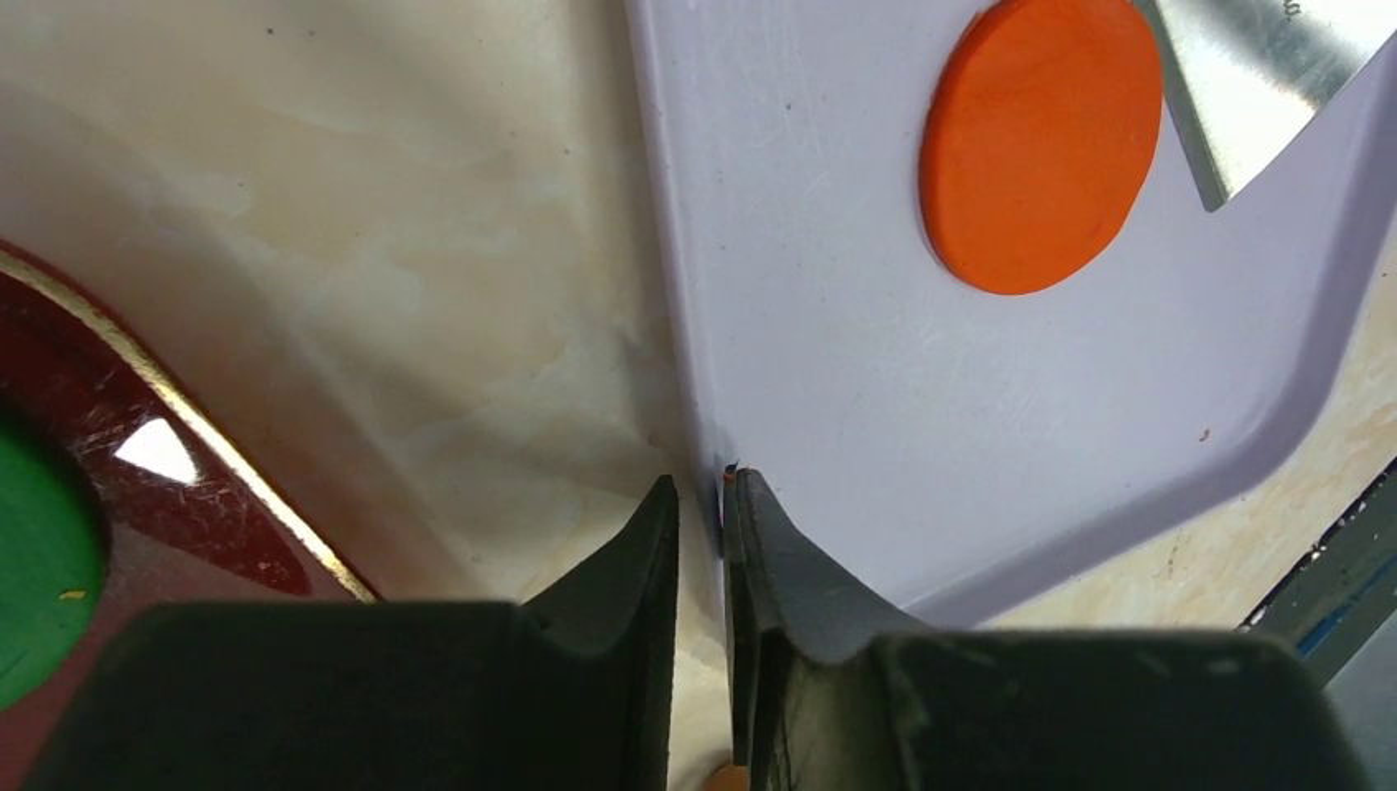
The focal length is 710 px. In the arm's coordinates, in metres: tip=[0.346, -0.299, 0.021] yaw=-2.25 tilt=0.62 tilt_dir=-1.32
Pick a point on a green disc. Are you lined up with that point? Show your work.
Green disc: pixel (50, 528)
Where the gripper would land if it went straight down: (706, 484)
Offset right in the image ≈ -0.103 m
Offset up in the image ≈ 0.020 m, after correcting for the viewing angle (in raw pixels, the point is below the landing spot)
Image right, in the arm's axes = (cos(yaw), sin(yaw)) = (cos(-2.25), sin(-2.25)) = (-0.628, -0.778)
Image up, in the arm's axes = (-sin(yaw), cos(yaw)) = (0.778, -0.628)
Move = offset right * image right + offset up * image up = -0.103 * (-0.628, -0.778) + 0.020 * (0.778, -0.628) = (0.080, 0.068) m
Target = tip + move = (0.346, -0.299) + (0.080, 0.068) = (0.426, -0.231) m
Length of the move = sqrt(0.080^2 + 0.068^2) = 0.105 m
Lined up (within 0.02 m)? 0.105 >= 0.02, so no
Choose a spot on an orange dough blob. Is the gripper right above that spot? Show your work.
Orange dough blob: pixel (1040, 139)
Where the gripper would land if it went straight down: (706, 484)
Offset right in the image ≈ 0.074 m
Offset up in the image ≈ 0.067 m
Image right, in the arm's axes = (cos(yaw), sin(yaw)) = (cos(-2.25), sin(-2.25)) = (-0.628, -0.778)
Image up, in the arm's axes = (-sin(yaw), cos(yaw)) = (0.778, -0.628)
Move = offset right * image right + offset up * image up = 0.074 * (-0.628, -0.778) + 0.067 * (0.778, -0.628) = (0.006, -0.100) m
Target = tip + move = (0.346, -0.299) + (0.006, -0.100) = (0.352, -0.399) m
Length of the move = sqrt(0.006^2 + (-0.100)^2) = 0.100 m
Lined up (within 0.02 m)? 0.100 >= 0.02, so no
